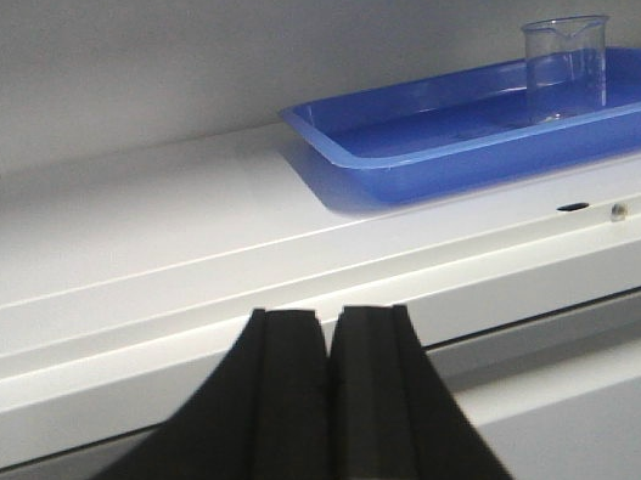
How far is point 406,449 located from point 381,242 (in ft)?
0.741

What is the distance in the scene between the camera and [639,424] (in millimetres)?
315

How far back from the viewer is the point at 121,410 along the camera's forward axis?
24.6 cm

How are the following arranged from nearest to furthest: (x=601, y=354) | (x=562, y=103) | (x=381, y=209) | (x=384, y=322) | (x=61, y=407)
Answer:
(x=384, y=322)
(x=61, y=407)
(x=601, y=354)
(x=381, y=209)
(x=562, y=103)

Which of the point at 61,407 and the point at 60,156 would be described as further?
the point at 60,156

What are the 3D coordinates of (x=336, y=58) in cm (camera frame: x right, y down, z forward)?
(1.8, -20.3, 66.0)

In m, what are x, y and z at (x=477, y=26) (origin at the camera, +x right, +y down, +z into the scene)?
(0.183, -0.249, 0.684)

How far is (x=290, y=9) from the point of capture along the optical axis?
631 mm

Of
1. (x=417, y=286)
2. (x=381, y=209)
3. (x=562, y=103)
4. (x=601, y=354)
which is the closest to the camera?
(x=417, y=286)

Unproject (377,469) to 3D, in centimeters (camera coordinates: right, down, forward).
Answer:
(0.7, 2.7, 7.3)

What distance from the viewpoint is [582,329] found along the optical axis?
11.35 inches

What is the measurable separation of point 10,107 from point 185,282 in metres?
0.420

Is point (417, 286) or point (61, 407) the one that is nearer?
point (61, 407)

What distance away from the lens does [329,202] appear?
37.4 cm

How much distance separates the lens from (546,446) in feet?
0.998

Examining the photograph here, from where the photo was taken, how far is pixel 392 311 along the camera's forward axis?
4.25 inches

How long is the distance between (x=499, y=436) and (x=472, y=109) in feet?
1.074

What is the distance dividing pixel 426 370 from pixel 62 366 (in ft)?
0.675

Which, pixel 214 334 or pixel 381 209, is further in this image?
pixel 381 209

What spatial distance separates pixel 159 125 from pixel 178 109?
0.085 feet

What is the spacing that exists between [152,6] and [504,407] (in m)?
0.510

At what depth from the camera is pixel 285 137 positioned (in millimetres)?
572

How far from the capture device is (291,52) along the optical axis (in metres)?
0.646
